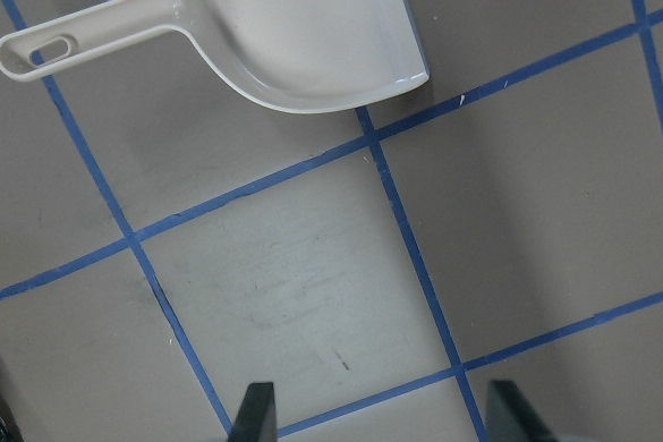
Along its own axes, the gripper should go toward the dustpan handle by 184 mm left and 166 mm up.
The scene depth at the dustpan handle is 380 mm.
